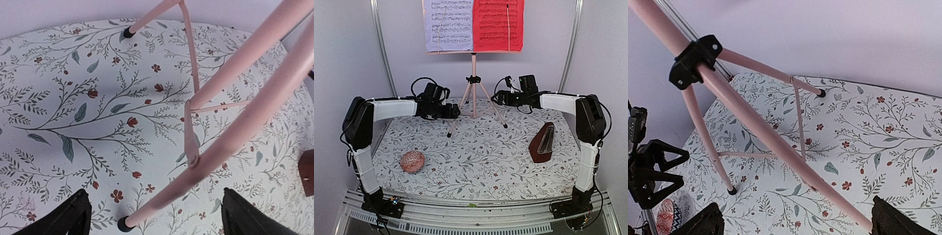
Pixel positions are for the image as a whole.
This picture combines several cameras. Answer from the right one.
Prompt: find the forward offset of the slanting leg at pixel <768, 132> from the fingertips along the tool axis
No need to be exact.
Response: Around 0.07 m forward.

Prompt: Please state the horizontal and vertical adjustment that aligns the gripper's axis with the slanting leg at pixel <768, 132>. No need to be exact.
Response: Move 0.02 m left and 0.02 m up to align with the slanting leg at pixel <768, 132>.

